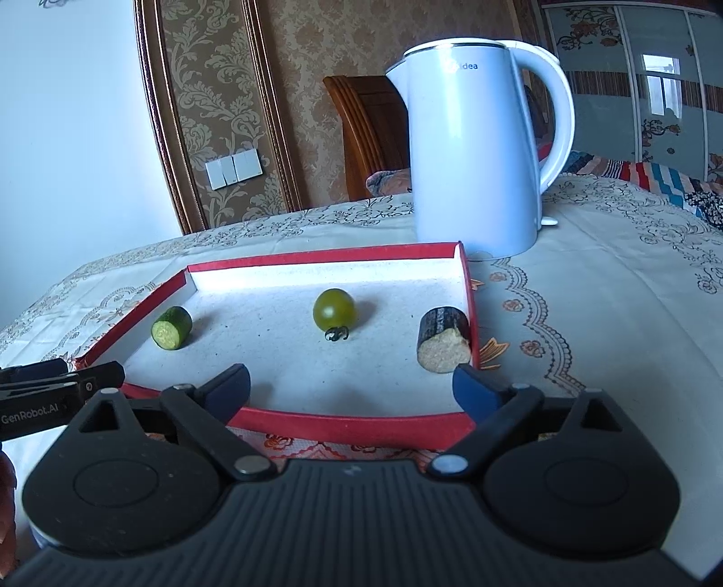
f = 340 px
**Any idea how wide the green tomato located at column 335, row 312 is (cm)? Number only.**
3.2

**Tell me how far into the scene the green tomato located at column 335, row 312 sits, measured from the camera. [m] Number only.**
0.247

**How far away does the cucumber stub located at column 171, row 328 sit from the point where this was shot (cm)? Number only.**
27.6

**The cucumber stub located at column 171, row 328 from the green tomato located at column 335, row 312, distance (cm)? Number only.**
15.6

